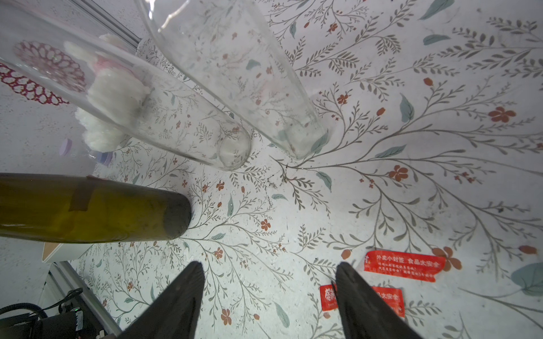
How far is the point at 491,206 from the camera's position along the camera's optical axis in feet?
0.52

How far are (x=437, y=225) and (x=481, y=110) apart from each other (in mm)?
107

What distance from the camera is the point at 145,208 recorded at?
272mm

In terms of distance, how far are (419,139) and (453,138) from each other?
0.083 feet

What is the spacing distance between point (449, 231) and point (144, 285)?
1.495 ft

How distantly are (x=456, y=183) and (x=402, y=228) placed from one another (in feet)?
0.20

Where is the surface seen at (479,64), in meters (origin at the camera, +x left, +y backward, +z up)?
(-0.204, -0.184, 0.091)

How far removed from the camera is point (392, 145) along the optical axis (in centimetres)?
20.5

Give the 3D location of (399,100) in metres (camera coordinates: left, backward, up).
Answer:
(-0.146, -0.212, 0.068)

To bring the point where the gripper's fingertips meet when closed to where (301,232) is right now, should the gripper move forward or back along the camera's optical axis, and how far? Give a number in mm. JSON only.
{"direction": "forward", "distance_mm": 135}

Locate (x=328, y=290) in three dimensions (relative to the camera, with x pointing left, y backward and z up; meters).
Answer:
(-0.060, -0.191, -0.117)

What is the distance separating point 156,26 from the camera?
0.316 ft

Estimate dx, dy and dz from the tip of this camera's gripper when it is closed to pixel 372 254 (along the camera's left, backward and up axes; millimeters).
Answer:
(-102, -95, -33)

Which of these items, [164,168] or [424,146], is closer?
[424,146]

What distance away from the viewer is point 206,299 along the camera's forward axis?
27.6cm

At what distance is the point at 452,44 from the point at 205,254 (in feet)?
1.30

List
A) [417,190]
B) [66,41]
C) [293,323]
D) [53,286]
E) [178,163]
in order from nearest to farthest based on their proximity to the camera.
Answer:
[66,41], [417,190], [293,323], [178,163], [53,286]

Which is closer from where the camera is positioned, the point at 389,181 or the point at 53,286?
the point at 389,181

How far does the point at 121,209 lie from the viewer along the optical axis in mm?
247

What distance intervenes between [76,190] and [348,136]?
0.32m

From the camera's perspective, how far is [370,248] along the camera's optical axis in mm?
192

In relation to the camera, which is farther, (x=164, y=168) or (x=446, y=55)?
(x=164, y=168)

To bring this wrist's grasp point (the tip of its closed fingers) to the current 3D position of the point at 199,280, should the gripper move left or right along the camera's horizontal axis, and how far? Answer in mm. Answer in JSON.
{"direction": "left", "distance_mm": 35}

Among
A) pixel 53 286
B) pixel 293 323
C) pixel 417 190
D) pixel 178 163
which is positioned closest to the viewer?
pixel 417 190

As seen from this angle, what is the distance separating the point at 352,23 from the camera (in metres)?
0.27

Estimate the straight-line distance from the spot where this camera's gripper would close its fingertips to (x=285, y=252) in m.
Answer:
0.15

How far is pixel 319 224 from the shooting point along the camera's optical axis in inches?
8.75
